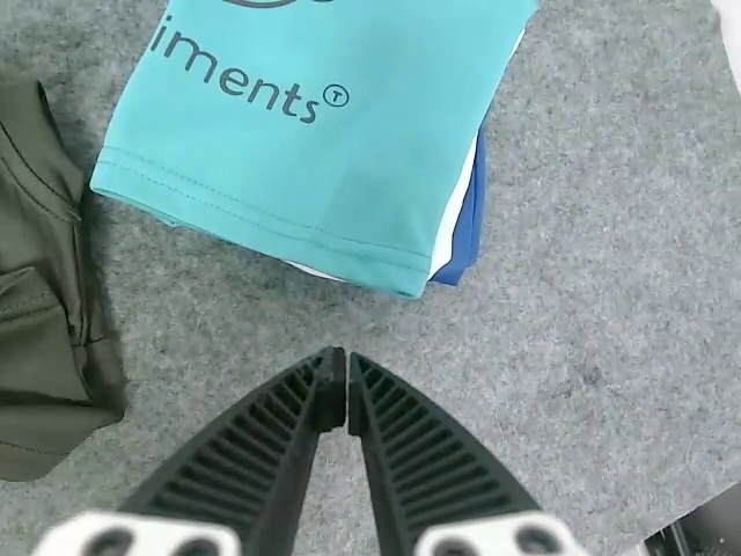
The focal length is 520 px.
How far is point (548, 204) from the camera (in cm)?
32.0
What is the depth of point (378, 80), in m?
0.232
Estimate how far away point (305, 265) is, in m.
0.219
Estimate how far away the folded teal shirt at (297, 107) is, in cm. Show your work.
True size ≈ 16.9 cm
Endpoints: (136, 69), (485, 152)
Size in the image = √((485 - 136)² + (152 - 69)²) = 359 px
Distance = focal length × true size / size in the image = 520 × 16.9 / 359 = 24.5 cm
